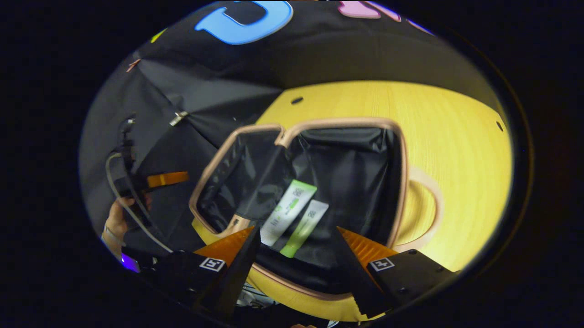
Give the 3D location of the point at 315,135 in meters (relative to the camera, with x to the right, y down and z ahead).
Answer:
(0.048, -0.081, 0.315)

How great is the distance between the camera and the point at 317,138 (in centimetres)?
31.3

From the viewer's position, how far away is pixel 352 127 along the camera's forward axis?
0.871ft

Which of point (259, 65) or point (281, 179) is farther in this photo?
point (259, 65)

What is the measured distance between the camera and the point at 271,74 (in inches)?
19.09

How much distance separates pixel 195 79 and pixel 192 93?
78 mm

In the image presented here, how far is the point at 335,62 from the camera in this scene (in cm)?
35.8

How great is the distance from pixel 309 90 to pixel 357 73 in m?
0.234

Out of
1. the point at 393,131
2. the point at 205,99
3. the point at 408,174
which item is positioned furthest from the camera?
the point at 205,99

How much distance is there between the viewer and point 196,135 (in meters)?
0.544

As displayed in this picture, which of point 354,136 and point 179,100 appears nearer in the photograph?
point 354,136

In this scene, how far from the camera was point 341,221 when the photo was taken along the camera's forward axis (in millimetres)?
235

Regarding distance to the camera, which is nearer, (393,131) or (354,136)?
(393,131)

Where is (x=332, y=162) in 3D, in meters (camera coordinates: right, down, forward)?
(0.081, -0.013, 0.297)

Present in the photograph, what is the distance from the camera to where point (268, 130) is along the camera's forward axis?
38.2 cm

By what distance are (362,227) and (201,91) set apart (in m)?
0.781

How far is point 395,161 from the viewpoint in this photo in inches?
7.97

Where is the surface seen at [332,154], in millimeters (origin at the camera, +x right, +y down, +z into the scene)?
(85, -34, 306)

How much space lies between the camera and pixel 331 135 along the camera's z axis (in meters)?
0.294

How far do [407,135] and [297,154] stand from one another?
0.893ft

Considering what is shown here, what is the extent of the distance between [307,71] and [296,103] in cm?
16.0

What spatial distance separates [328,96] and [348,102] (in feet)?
0.321

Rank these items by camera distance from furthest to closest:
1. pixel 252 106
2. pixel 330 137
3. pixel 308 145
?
pixel 252 106 → pixel 308 145 → pixel 330 137
